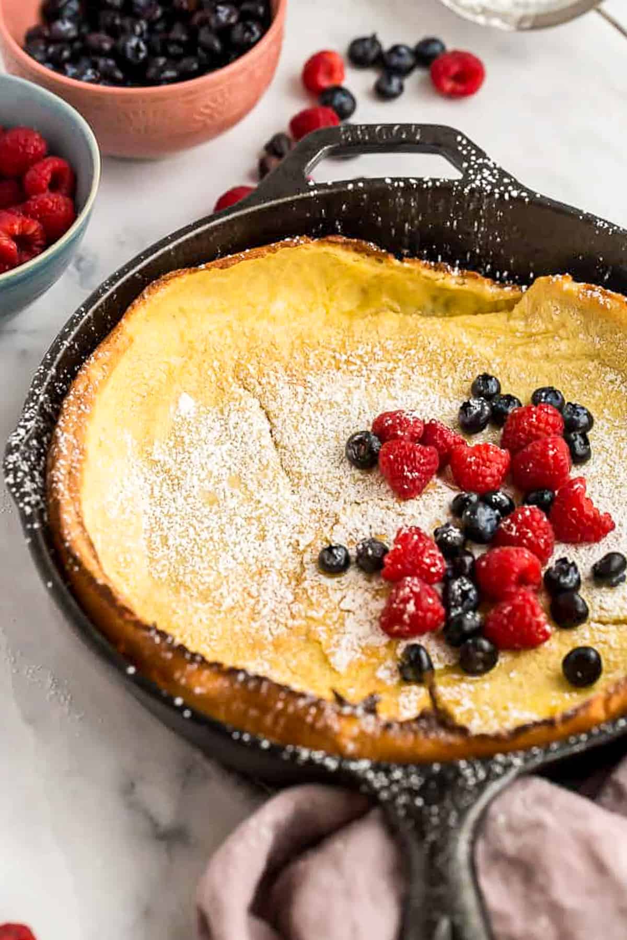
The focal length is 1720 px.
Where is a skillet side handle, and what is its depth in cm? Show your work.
Location: (376, 143)
Endpoints: (246, 197), (479, 147)
Span in the image = √((479 - 246)² + (197 - 147)²) = 238 px
Physical span ≈ 9.3 cm
Depth = focal length · physical span / span in the image = 1720 · 9.3 / 238 = 67.2 cm
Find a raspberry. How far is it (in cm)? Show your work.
Location: (411, 610)
Endpoints: (382, 629), (437, 592)
Span in the image = √((437 - 382)² + (629 - 592)²) = 66 px
Physical span ≈ 2.2 cm
Depth = focal length · physical span / span in the image = 1720 · 2.2 / 66 = 57.3 cm
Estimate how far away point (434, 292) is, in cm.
68.1
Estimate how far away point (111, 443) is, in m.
0.623
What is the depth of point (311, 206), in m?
0.670
